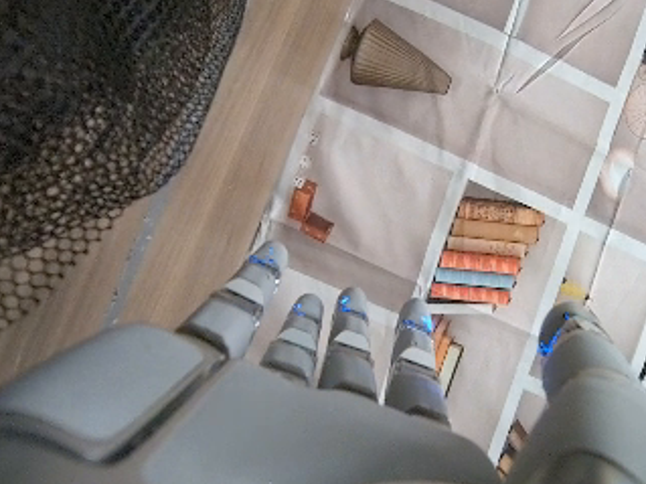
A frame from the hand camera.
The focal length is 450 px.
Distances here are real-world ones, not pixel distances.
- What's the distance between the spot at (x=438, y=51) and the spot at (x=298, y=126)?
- 19.0 centimeters
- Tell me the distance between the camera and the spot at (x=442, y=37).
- 55.6 centimeters
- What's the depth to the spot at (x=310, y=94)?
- 54.5 centimeters
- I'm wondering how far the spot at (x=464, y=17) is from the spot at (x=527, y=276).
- 30.2 centimeters
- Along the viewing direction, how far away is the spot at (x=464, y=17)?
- 55.5 centimeters
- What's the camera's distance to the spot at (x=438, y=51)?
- 55.5 centimeters
